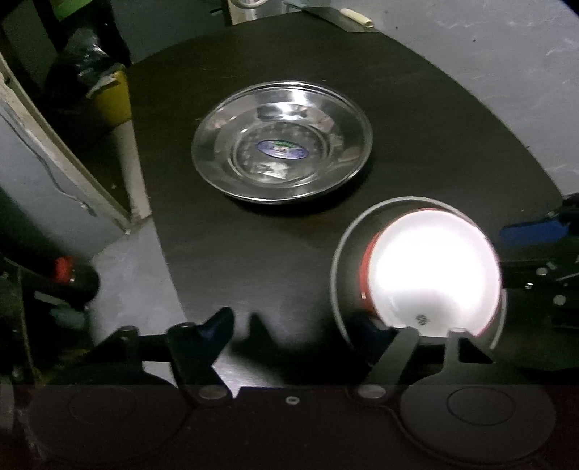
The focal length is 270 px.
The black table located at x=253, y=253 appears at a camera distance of 8.8 in.
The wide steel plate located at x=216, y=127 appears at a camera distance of 9.7 in.
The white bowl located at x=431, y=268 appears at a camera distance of 6.2 in.
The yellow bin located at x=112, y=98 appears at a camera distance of 46.3 in.
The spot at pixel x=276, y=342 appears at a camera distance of 7.7 in.
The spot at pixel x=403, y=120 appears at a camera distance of 11.1 in.
